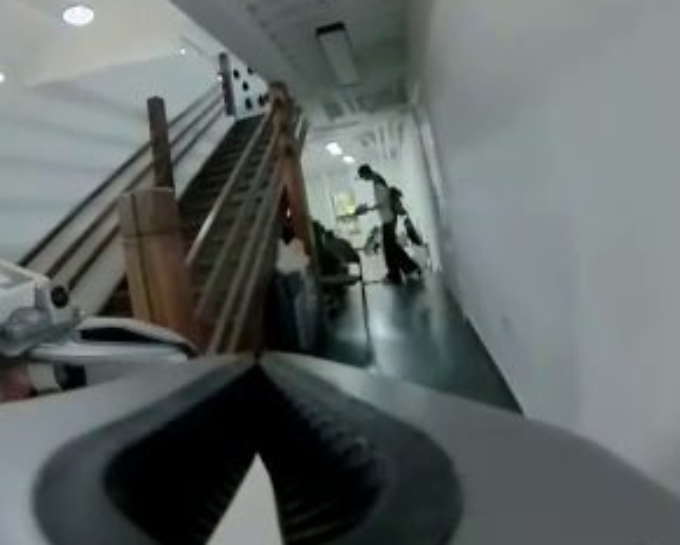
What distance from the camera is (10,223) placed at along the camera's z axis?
62.66 inches

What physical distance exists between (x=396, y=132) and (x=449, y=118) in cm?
220.2

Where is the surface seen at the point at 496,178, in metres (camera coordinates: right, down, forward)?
(0.684, -0.373, 1.463)

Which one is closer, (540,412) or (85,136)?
(540,412)

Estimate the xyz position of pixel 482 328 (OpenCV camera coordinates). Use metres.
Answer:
(0.927, 0.383, 2.356)

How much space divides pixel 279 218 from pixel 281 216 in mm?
61

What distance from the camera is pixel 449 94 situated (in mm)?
1867

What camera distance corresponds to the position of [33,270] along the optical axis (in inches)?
69.02

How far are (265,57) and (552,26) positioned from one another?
2.290 m

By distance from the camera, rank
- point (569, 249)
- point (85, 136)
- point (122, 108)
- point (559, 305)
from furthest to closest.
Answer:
1. point (122, 108)
2. point (85, 136)
3. point (559, 305)
4. point (569, 249)

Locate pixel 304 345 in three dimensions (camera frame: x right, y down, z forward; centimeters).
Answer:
(-23.7, 51.2, 252.6)

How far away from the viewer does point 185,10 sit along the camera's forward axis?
4.712ft

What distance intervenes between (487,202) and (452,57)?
0.750m

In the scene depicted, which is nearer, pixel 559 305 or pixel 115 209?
pixel 559 305

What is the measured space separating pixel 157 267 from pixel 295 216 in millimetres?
1993

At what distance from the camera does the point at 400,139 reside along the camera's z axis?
4115mm

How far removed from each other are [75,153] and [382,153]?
11.103ft

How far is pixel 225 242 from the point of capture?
168.0 centimetres

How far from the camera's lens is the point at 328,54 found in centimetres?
223.6

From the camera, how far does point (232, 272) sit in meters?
1.757

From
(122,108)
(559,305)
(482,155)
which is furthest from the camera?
(122,108)

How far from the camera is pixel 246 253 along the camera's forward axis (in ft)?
6.381

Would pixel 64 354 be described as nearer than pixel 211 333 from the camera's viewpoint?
Yes
